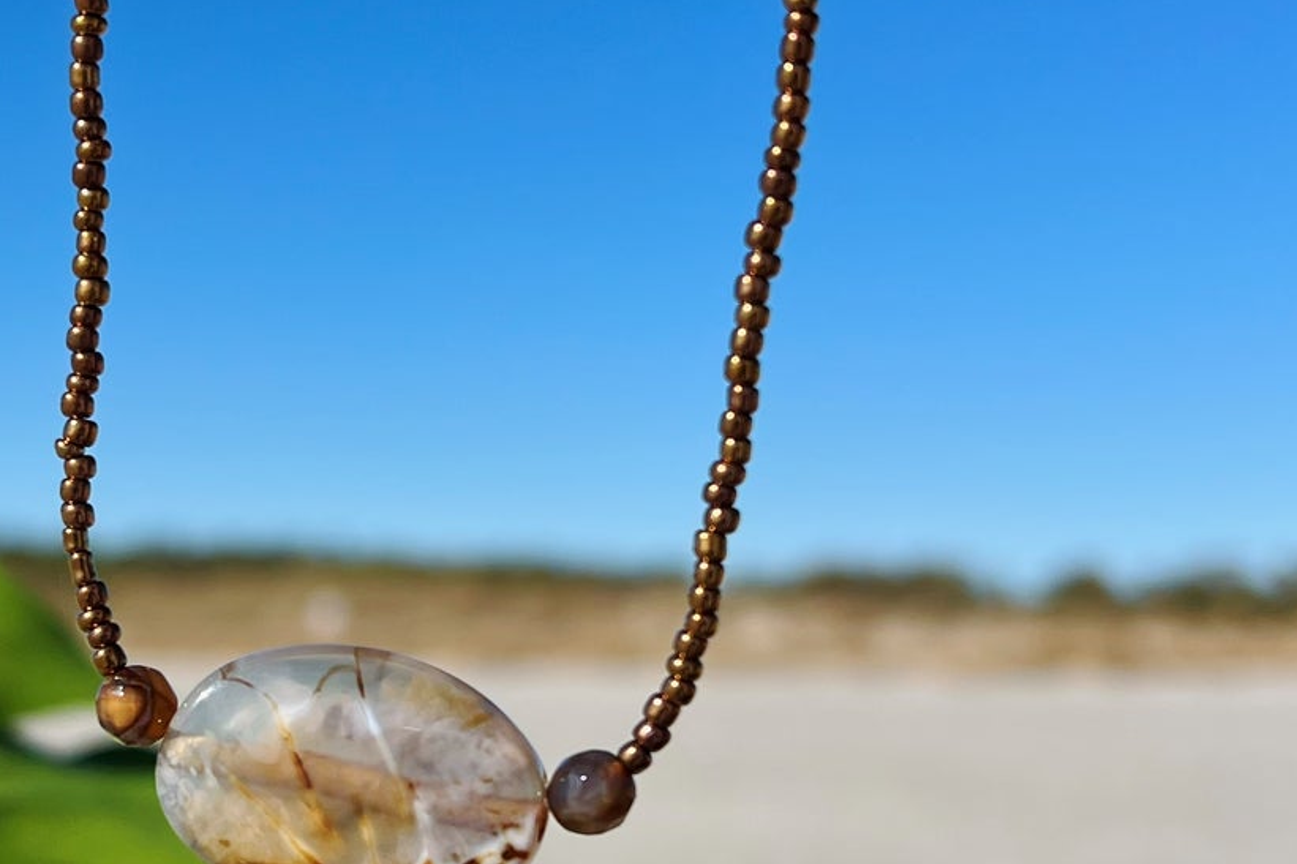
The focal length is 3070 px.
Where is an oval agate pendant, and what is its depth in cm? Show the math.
Location: (349, 785)
Opposite edges: (158, 749), (542, 822)
Size in the image = √((542 - 158)² + (822 - 749)²) = 391 px
Actual size ≈ 3.0 cm
Depth = focal length · actual size / size in the image = 3070 · 3.0 / 391 = 23.6 cm
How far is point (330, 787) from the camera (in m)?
0.234
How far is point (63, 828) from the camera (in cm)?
28.5
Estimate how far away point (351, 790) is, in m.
0.234
